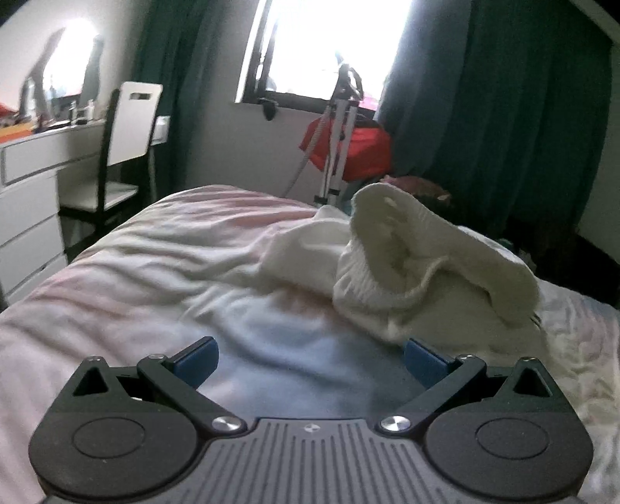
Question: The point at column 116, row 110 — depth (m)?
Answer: 0.77 m

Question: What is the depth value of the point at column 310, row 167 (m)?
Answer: 1.52 m

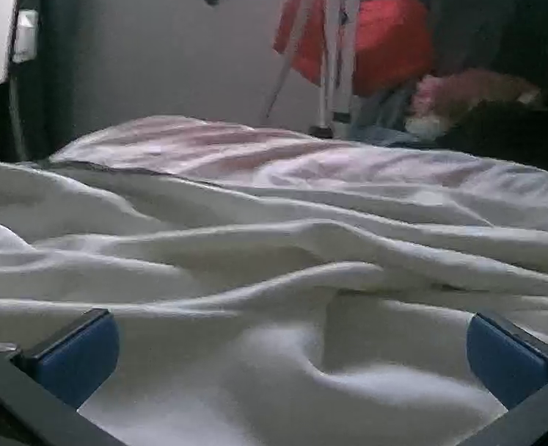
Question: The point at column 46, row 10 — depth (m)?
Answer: 1.66 m

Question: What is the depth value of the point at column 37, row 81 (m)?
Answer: 1.73 m

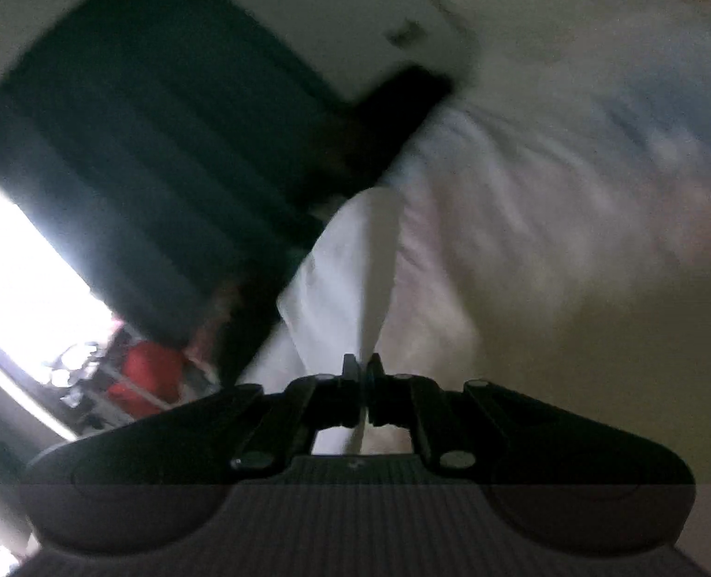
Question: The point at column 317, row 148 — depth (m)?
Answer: 1.59 m

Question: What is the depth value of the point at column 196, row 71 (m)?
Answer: 1.35 m

